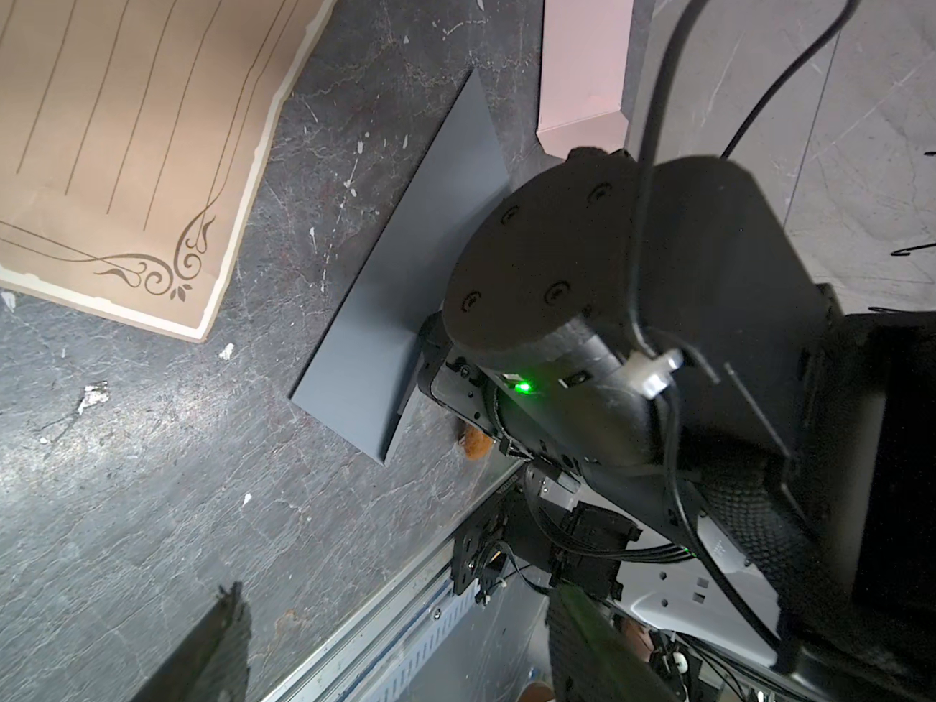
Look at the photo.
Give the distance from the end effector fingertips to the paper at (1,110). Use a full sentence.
The gap between the jaw tips and the paper at (1,110) is about 158 millimetres.
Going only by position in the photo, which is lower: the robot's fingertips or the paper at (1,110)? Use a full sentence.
The robot's fingertips are lower in the photo.
